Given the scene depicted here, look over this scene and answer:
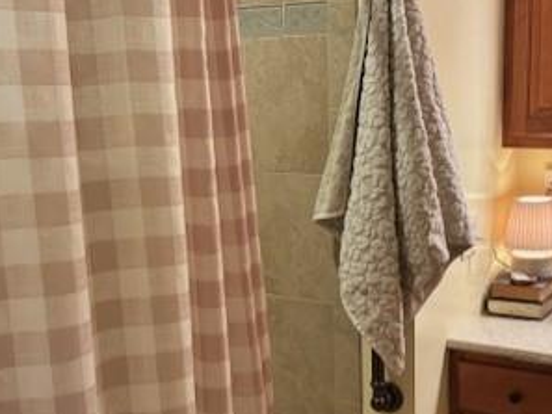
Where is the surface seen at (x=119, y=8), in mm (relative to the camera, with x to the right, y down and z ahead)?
(-191, -242, 1095)

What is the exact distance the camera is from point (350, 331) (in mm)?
2108

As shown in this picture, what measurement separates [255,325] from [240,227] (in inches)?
6.2

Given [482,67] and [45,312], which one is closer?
[45,312]

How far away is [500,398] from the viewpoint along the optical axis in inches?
84.4

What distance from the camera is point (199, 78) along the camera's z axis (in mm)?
1235

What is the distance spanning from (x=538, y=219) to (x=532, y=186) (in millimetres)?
207

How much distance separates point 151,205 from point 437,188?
93 cm

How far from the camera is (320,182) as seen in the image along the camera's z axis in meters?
2.06

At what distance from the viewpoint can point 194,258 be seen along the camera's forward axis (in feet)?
4.10

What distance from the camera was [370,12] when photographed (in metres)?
1.88

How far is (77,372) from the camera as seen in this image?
3.38 ft

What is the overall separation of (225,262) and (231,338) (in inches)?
4.7

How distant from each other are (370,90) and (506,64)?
0.70 m

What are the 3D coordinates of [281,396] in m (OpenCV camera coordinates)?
(0.01, 0.50, 2.25)

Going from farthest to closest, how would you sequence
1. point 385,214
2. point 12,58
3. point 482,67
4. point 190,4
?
point 482,67 > point 385,214 > point 190,4 > point 12,58

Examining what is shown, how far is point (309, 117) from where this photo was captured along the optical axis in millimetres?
2086

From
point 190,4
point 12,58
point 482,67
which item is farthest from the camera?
point 482,67

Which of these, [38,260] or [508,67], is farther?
[508,67]

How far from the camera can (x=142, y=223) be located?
3.71 feet

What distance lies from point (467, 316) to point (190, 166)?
1318 millimetres

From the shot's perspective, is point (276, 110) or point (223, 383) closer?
point (223, 383)

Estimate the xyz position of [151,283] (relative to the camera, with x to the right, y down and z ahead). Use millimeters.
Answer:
(-163, 101, 1140)
